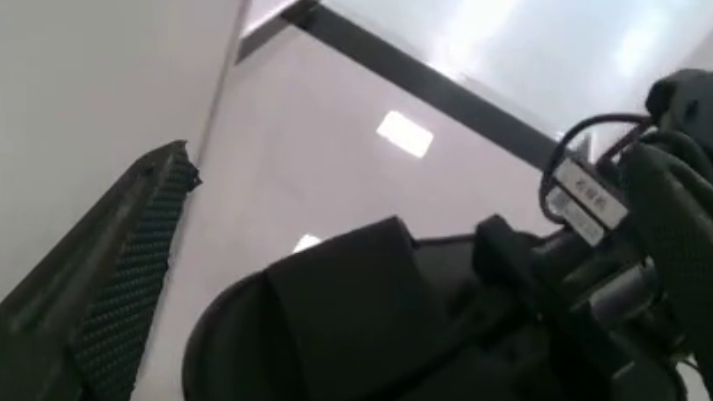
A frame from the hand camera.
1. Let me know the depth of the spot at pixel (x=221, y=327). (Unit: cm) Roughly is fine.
Roughly 29 cm
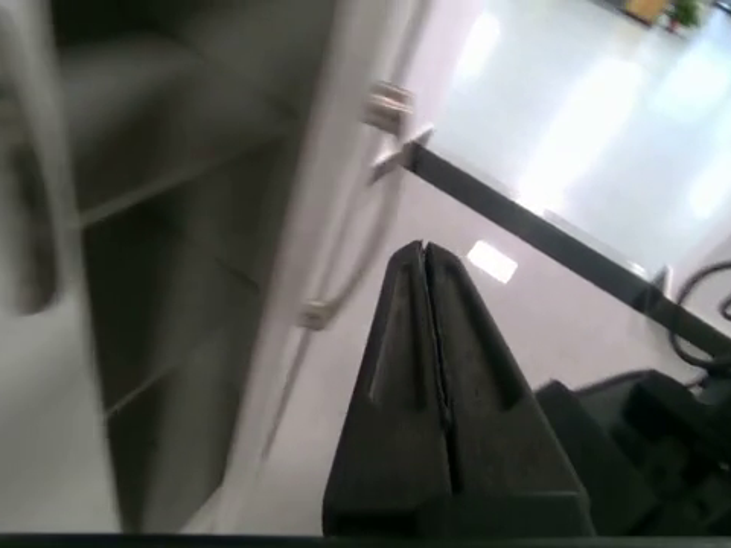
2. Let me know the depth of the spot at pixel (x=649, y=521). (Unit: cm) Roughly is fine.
Roughly 25 cm
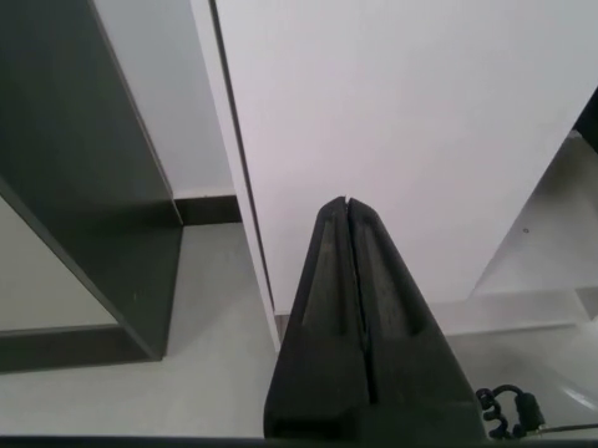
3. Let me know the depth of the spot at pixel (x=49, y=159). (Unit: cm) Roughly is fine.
Roughly 37 cm
